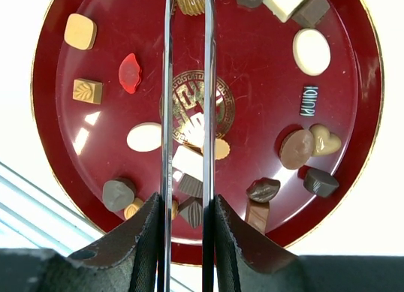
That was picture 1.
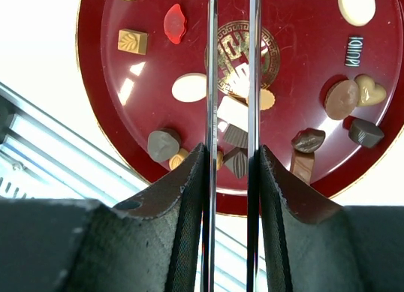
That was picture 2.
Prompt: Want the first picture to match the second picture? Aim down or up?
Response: Down

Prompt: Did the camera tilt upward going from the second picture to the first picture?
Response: Yes

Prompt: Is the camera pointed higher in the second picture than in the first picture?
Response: No

